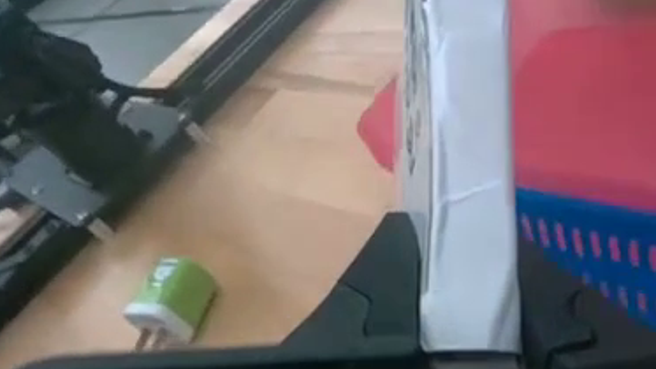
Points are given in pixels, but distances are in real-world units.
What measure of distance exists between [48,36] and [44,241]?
6.05 inches

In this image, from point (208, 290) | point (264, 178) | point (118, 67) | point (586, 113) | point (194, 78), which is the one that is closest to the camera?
point (586, 113)

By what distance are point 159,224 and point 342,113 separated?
0.521ft

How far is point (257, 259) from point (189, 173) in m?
0.15

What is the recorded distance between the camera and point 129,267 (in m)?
0.42

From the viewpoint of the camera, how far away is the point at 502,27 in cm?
8.0

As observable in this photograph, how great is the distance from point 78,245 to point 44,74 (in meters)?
0.14

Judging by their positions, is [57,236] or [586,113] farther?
[57,236]

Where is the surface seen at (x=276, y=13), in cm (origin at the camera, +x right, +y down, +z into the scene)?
(-5.0, -17.4, 57.8)

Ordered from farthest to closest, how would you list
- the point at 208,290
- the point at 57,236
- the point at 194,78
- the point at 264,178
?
1. the point at 194,78
2. the point at 57,236
3. the point at 264,178
4. the point at 208,290

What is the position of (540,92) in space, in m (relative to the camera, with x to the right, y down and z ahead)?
(0.128, -0.055, 0.327)

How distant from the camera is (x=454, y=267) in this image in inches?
2.79

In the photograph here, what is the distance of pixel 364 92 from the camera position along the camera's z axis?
0.43 m

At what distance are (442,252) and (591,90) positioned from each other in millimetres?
279

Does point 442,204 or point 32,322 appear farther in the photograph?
point 32,322

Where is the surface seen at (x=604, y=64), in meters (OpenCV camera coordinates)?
(0.164, -0.071, 0.316)

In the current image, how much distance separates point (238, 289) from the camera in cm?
34.8

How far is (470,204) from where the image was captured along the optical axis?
0.07 m

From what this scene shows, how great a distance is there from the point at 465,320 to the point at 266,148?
0.38m

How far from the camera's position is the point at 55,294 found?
450 millimetres

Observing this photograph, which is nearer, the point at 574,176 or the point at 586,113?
the point at 574,176

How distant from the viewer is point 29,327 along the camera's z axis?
0.43 metres

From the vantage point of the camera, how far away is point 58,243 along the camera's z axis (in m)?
0.47
